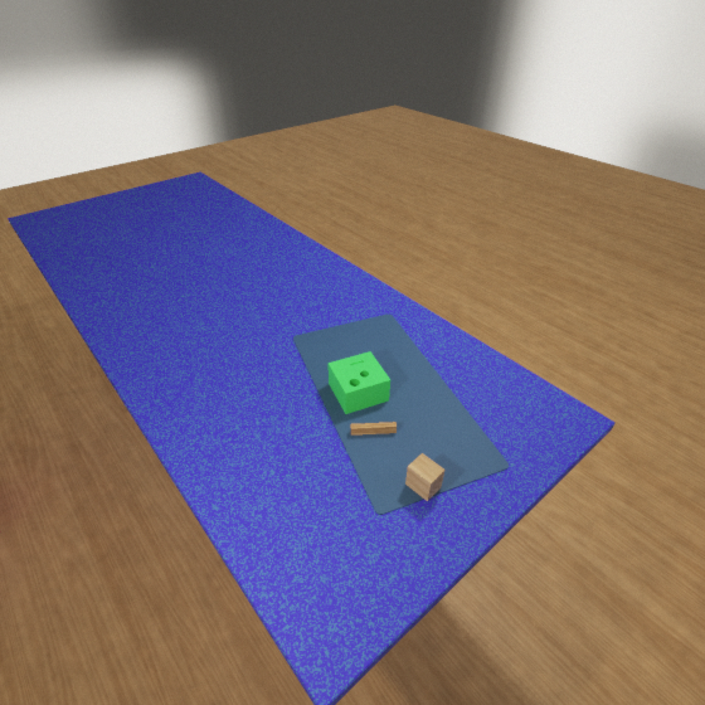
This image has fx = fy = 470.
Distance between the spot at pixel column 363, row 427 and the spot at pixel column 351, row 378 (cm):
10.6
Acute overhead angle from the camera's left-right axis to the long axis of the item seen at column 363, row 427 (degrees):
4
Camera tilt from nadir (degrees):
50
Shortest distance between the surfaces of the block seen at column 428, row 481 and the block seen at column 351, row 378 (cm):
18.2
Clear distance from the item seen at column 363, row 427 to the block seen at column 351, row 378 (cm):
4.4
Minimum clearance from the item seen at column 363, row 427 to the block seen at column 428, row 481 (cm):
9.7
